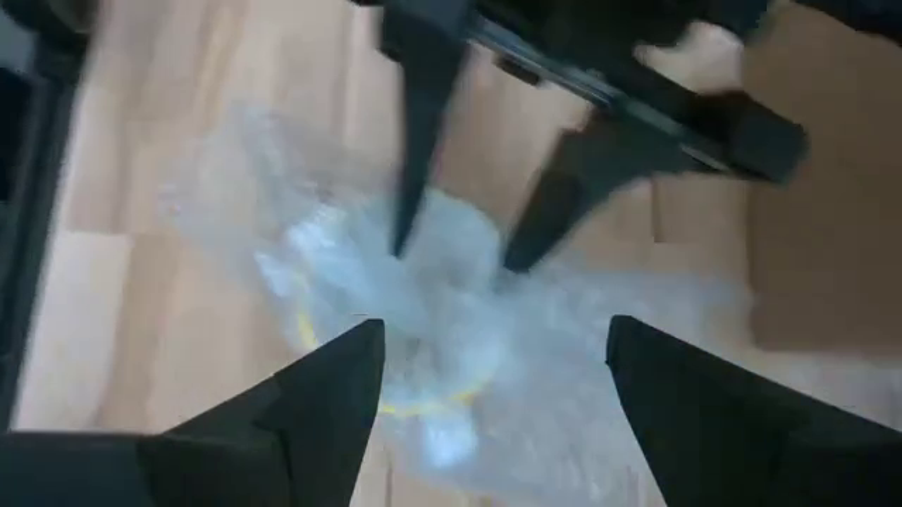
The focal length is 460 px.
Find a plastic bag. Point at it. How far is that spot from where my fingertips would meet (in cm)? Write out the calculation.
Where the fingertips would meet: pixel (498, 335), depth: about 10.9 cm
Plastic bag: pixel (502, 420), depth: about 28.8 cm
Ahead = object depth - fingertip depth = 28.8 - 10.9 = 17.9 cm
Right of the fingertips: about 2.0 cm
Down from the fingertips: about 8.4 cm
Distance = sqrt(ahead^2 + right^2 + down^2) = sqrt(17.9^2 + 2.0^2 + 8.4^2) = 19.9 cm
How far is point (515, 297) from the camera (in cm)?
30.5
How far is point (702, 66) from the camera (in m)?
0.37
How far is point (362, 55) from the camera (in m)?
0.31
